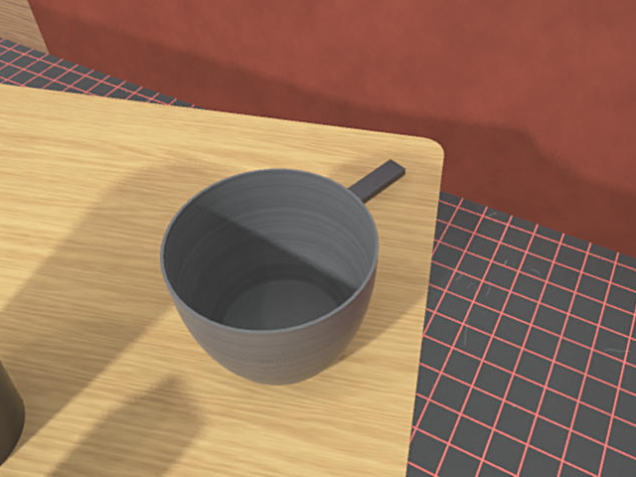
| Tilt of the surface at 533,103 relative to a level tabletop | 90° |
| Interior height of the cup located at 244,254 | 63 millimeters |
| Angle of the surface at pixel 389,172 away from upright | 89° |
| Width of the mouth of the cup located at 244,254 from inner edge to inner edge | 83 millimeters |
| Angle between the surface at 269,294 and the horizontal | 0° |
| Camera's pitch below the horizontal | 49° |
